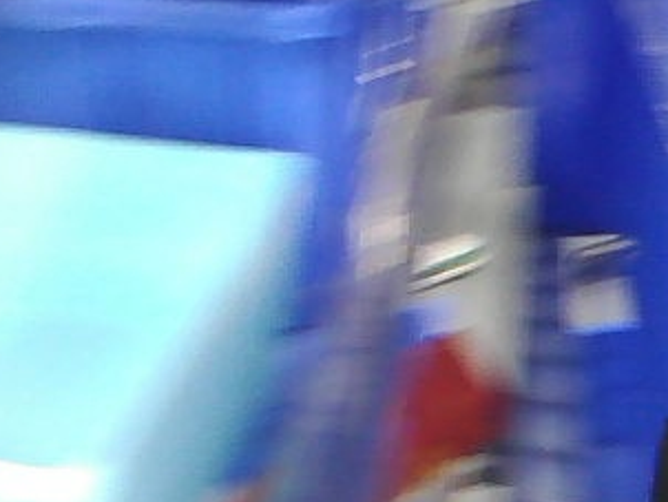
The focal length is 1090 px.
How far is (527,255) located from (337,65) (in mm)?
178

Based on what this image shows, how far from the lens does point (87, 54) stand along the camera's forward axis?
485 millimetres

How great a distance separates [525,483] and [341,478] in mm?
77

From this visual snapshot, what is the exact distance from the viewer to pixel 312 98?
0.477 metres

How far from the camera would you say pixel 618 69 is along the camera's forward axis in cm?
59.7

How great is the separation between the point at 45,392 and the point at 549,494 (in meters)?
0.220

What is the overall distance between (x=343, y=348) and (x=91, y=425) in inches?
4.49

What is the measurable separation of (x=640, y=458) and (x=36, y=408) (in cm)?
26.1

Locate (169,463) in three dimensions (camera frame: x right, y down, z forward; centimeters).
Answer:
(-4.9, 6.3, 32.9)

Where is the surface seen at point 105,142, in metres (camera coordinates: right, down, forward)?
(-0.102, -0.048, 0.480)

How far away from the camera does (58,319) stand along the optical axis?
20.78 inches

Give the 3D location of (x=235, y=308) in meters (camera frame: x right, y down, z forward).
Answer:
(-0.035, 0.020, 0.386)

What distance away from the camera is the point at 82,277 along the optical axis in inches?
20.65

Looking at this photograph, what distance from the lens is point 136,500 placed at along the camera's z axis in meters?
0.304

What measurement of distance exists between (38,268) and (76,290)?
2.1 cm

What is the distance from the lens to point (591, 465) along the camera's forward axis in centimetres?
46.9

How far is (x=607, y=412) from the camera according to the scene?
49.7 cm

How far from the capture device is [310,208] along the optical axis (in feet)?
1.581
